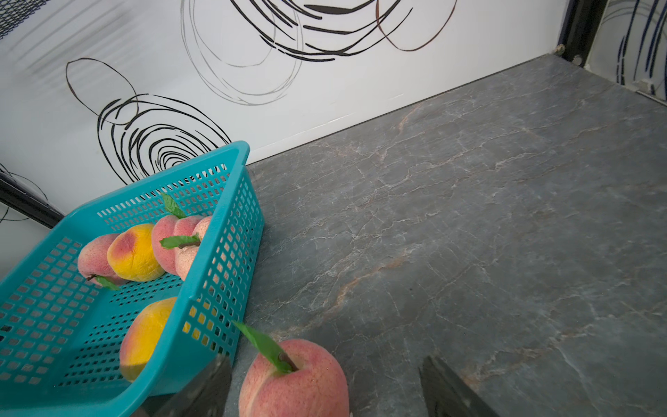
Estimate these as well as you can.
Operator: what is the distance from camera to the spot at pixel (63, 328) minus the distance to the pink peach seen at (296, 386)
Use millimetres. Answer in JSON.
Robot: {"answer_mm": 191}
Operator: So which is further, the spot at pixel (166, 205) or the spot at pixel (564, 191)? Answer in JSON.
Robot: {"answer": "spot at pixel (166, 205)"}
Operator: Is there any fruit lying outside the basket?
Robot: Yes, a piece of fruit sits on the surface beside the basket.
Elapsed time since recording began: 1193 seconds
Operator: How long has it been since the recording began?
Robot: 1193 seconds
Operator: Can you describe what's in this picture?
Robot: A teal plastic basket holding several peaches sits on a grey marbled surface, with another peach beside it and a white panel with dark scribbled loops behind.
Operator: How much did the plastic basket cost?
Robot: The photo can't tell me that.
